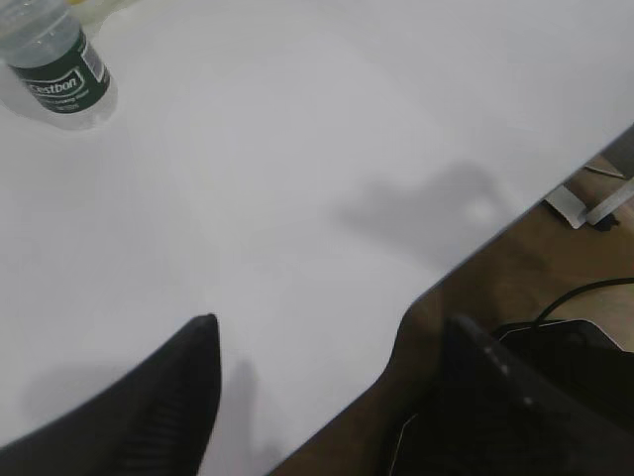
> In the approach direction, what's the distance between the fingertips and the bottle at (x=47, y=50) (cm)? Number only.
25.6
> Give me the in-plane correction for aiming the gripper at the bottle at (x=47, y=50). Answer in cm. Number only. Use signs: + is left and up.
(+19.0, +6.0)
